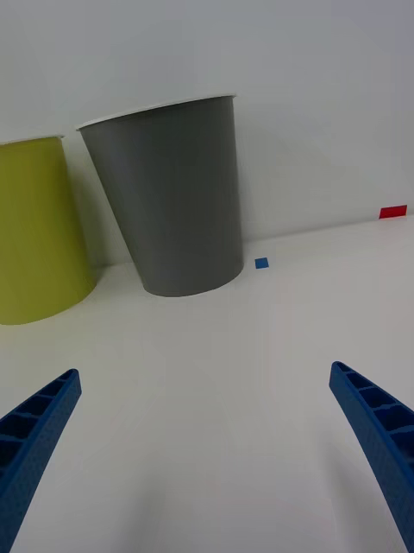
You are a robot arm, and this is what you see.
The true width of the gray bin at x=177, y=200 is 169mm.
